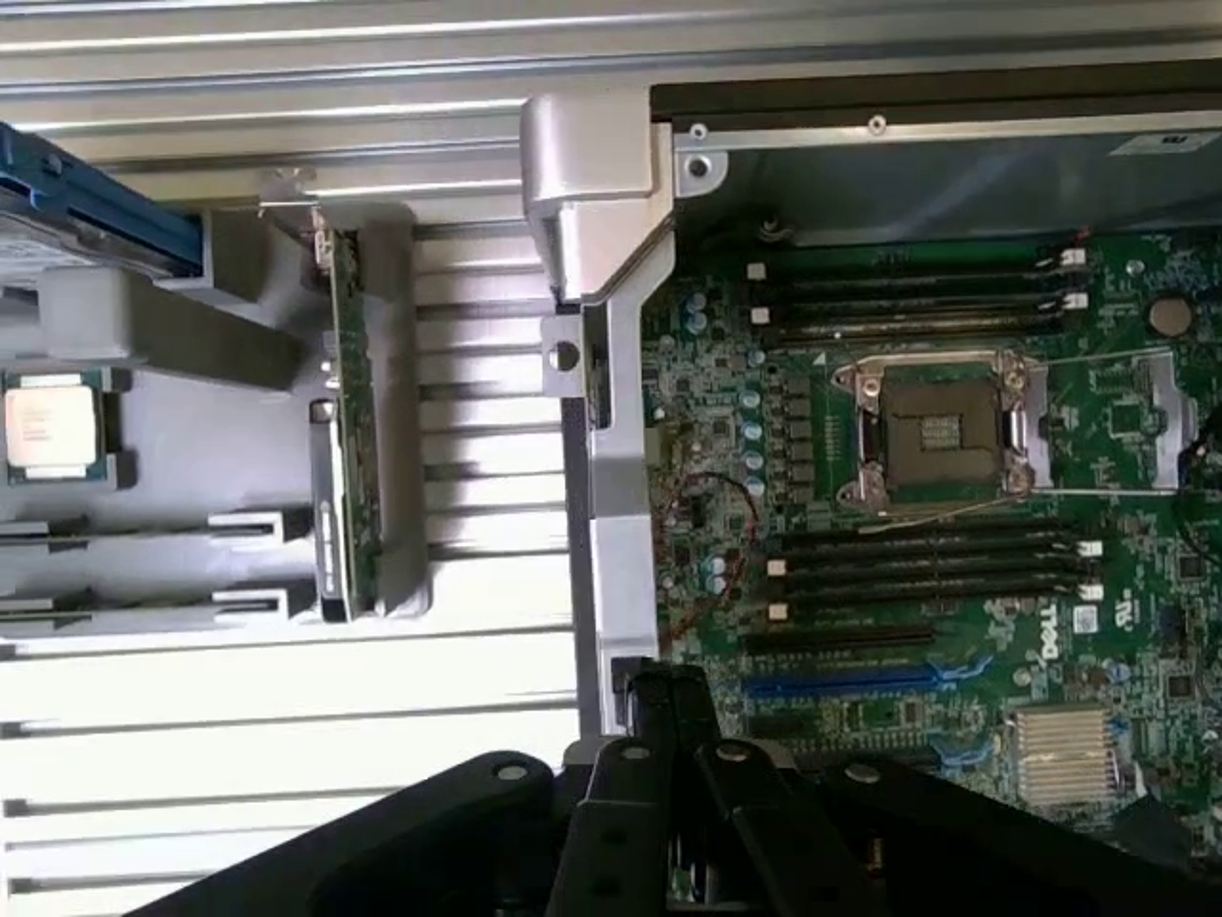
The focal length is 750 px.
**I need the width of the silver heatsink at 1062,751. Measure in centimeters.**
4.3 cm.

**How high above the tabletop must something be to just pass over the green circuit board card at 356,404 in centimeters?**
8.0 cm.

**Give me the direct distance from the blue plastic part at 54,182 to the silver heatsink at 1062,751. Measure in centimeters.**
47.4 cm.

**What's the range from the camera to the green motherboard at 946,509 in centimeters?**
35.9 cm.

